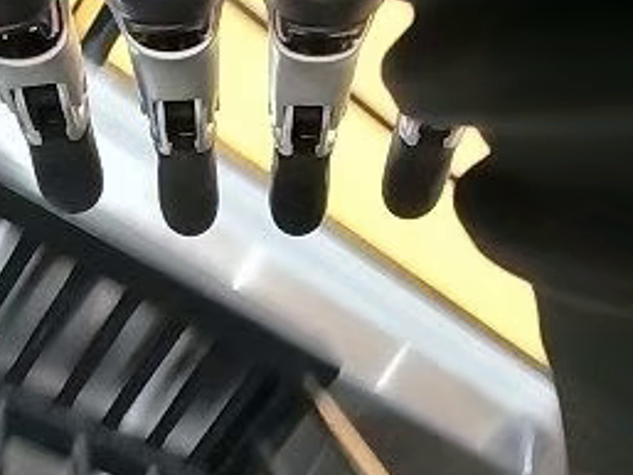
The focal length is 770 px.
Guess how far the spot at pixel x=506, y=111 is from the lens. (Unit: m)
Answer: 0.063 m
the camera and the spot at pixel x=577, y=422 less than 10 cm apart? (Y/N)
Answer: Y
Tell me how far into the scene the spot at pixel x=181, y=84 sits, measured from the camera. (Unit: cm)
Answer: 16.6 cm
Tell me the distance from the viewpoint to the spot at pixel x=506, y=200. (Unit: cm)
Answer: 6.8 cm
